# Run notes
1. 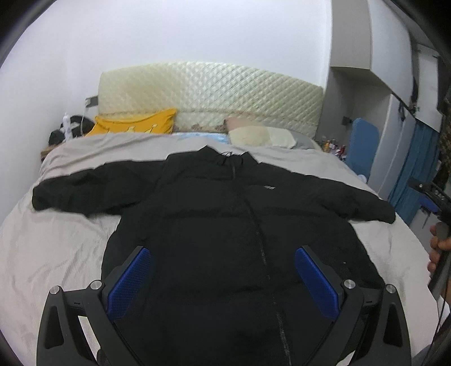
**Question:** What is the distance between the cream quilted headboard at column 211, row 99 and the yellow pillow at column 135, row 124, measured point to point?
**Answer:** About 527 mm

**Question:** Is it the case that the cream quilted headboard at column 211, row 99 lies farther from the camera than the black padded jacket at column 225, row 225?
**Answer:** Yes

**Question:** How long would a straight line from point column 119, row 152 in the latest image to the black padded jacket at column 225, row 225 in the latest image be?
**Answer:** About 666 mm

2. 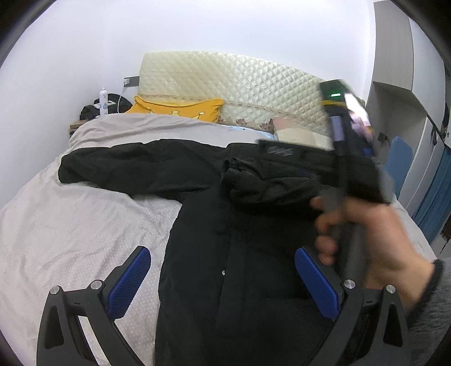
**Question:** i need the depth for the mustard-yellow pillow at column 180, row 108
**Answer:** About 927 mm

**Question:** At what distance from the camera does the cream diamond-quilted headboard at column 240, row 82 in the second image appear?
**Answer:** About 954 mm

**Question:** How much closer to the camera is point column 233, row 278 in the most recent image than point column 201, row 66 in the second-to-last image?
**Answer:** 717 mm

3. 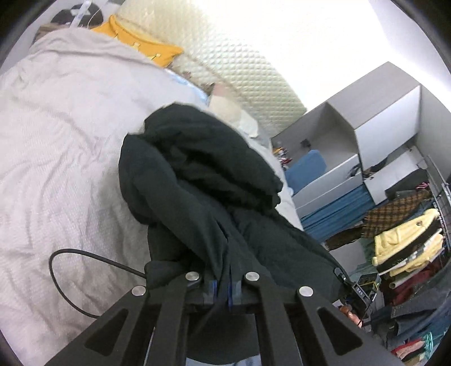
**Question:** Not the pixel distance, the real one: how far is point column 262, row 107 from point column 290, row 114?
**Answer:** About 278 mm

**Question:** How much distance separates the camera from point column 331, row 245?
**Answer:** About 1266 mm

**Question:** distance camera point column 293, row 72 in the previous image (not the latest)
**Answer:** About 878 mm

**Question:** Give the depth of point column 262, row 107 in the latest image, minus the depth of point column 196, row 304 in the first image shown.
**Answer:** 1062 mm

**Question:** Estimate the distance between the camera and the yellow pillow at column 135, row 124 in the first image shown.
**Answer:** About 918 mm

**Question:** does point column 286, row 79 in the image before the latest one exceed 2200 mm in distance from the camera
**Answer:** No

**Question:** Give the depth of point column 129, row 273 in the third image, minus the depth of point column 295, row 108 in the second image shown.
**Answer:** -736 mm

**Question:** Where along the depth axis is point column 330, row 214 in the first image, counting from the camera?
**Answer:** About 414 mm

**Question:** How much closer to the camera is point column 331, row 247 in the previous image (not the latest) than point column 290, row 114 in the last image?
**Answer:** 1196 mm

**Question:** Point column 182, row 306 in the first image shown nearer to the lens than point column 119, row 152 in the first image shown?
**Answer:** Yes

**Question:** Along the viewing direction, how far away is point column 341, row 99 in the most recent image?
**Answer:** About 1098 mm

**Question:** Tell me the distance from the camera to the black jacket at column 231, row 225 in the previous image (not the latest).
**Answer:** About 279 mm

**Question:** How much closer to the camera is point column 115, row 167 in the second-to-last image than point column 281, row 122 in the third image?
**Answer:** 1038 mm

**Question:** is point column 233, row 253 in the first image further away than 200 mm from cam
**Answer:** Yes

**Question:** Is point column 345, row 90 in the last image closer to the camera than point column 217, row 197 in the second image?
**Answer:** No

